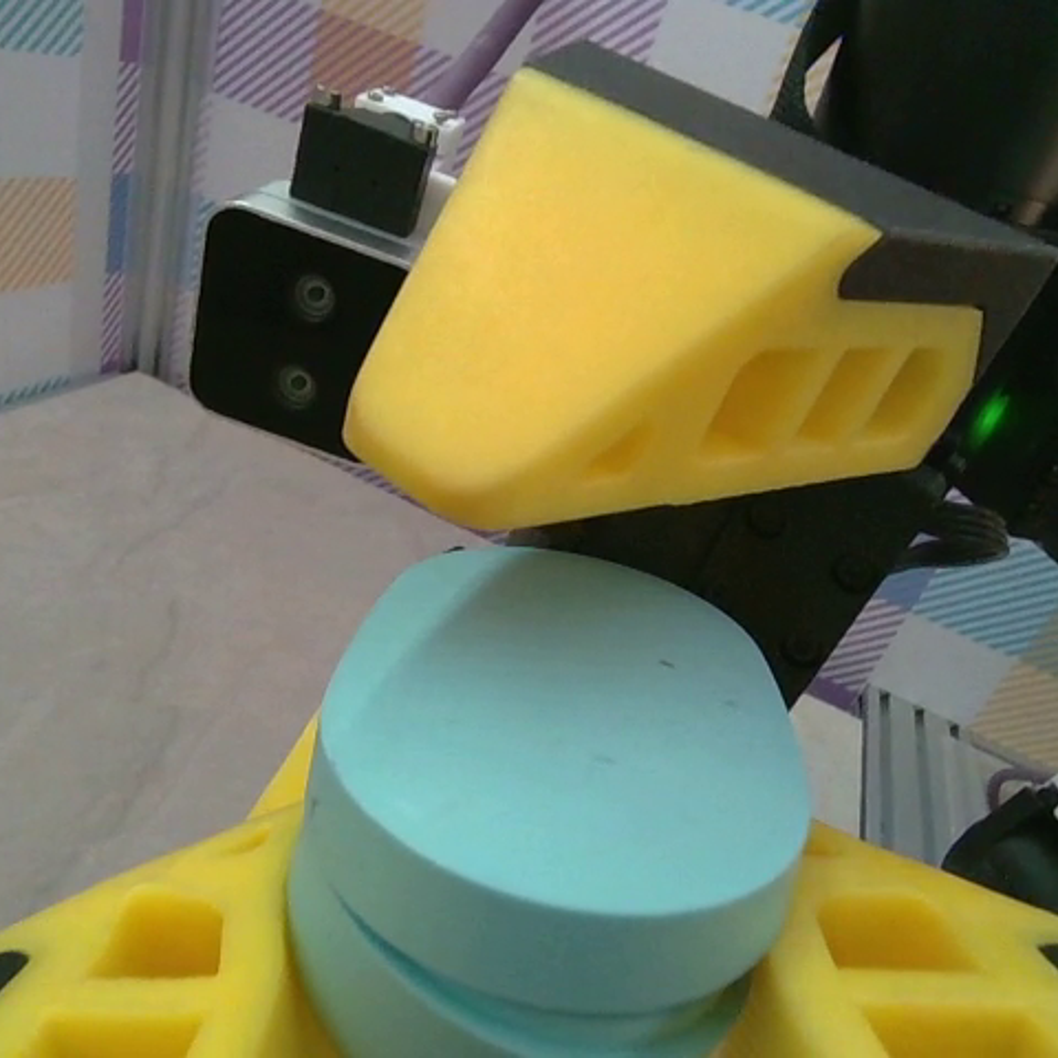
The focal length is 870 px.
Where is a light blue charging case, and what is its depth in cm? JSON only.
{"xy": [556, 821], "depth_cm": 5.7}
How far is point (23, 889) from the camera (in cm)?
37.0
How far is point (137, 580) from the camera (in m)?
0.560
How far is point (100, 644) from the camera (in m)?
0.503
